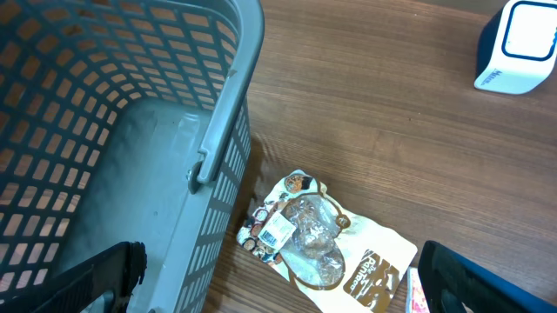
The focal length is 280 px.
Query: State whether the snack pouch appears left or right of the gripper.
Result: right
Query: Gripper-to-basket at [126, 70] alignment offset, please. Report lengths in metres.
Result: left 0.22; up 0.01
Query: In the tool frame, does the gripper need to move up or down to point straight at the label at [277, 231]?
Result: down
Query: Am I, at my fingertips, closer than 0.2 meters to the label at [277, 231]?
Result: no
